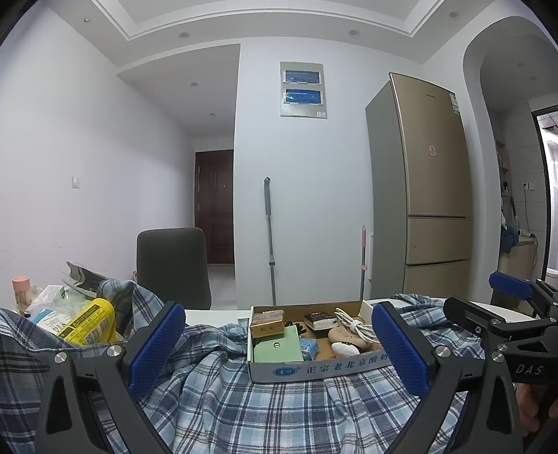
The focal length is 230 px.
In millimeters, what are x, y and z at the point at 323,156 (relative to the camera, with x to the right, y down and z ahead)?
(300, -483, 1474)

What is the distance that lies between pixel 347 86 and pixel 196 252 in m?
1.57

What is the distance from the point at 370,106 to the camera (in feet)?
4.34

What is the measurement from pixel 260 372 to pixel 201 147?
441.9 cm

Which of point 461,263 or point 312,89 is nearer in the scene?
point 461,263

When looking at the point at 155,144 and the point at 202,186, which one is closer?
the point at 155,144

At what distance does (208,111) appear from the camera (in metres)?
2.93

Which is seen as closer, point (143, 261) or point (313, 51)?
point (143, 261)

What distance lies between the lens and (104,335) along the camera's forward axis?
0.20m

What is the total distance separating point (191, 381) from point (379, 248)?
1385mm

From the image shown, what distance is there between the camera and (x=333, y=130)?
146.3cm

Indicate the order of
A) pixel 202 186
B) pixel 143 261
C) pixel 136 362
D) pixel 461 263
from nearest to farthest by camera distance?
1. pixel 136 362
2. pixel 143 261
3. pixel 461 263
4. pixel 202 186

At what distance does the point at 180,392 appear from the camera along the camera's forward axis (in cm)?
20.3

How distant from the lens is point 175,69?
66.65 inches

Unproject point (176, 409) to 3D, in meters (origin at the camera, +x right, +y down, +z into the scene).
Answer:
(-0.117, 0.206, 0.173)

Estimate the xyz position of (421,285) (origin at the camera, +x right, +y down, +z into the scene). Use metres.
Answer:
(0.769, 0.304, 1.012)

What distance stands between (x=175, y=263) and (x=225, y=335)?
761mm

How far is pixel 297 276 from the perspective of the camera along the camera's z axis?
59.27 inches

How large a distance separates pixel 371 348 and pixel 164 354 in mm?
360

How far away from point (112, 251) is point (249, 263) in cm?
141.8

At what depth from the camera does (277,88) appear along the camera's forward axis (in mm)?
1437

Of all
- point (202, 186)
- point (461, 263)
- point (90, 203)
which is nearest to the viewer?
point (461, 263)

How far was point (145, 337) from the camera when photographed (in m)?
0.07
